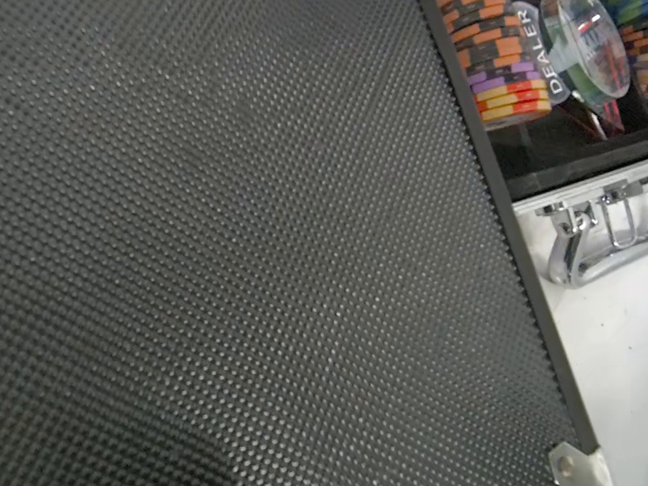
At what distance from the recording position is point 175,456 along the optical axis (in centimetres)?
8.9

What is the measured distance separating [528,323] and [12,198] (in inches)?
5.50

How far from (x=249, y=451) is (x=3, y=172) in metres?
0.072

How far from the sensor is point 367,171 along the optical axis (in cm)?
13.4

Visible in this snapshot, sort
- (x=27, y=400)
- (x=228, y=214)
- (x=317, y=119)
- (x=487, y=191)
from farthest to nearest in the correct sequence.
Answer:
(x=487, y=191), (x=317, y=119), (x=228, y=214), (x=27, y=400)

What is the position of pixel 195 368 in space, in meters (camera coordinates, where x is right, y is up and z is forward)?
(-0.027, -0.024, 0.095)

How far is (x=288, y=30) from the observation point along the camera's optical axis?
0.131 meters

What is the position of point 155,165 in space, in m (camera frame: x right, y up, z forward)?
(-0.037, 0.016, 0.100)

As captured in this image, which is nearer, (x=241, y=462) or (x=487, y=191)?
(x=241, y=462)

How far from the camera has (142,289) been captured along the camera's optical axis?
0.093 metres

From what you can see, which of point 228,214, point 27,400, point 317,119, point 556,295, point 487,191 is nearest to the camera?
point 27,400

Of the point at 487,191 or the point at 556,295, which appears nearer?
the point at 487,191

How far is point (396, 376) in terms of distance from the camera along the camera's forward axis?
0.123 m

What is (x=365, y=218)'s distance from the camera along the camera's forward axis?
5.09 inches

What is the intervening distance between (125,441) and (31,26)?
83 mm

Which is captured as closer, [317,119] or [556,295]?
[317,119]

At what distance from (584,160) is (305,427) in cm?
18.1

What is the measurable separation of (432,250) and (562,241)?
14.1 cm

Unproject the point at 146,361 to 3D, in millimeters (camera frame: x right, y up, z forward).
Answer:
(-35, -22, 90)

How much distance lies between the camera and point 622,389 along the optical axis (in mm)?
277

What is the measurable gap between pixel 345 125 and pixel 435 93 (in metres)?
0.038

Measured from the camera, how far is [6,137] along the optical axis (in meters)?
0.083

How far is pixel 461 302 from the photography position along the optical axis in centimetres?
14.1
